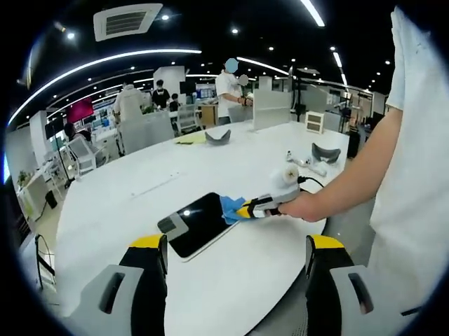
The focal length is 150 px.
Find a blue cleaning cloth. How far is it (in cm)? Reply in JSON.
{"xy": [229, 206], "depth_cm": 41.9}
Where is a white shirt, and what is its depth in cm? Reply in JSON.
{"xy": [226, 83], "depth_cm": 153.6}
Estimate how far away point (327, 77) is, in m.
4.10
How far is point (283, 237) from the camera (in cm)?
34.8
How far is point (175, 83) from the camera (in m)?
4.77
